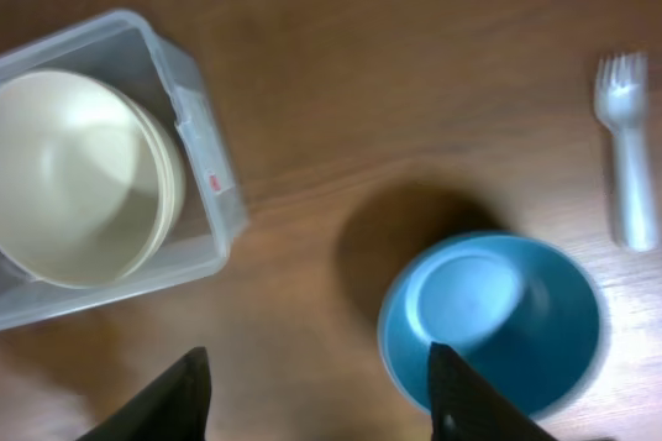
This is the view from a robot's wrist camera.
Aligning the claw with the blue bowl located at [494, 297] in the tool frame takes 0.17 m right and 0.15 m down.
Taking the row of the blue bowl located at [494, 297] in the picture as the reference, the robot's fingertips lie below it.
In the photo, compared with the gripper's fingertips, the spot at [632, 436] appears lower.
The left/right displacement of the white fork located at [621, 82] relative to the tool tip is 0.25 m right.
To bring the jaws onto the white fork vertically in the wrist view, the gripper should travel 0.04 m up.
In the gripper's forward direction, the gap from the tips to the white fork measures 0.26 m.
